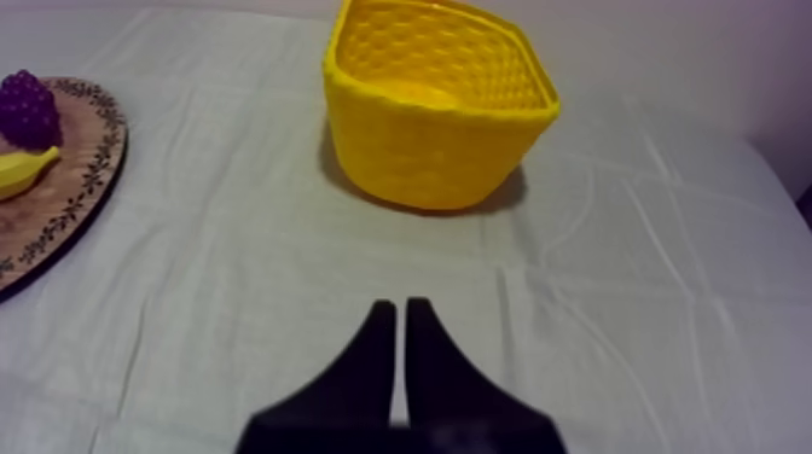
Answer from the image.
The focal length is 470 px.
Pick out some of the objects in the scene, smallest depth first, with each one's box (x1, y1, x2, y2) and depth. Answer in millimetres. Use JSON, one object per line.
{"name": "brown decorated plate", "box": [0, 78, 127, 302], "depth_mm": 270}
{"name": "yellow basket", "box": [324, 0, 559, 209], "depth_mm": 301}

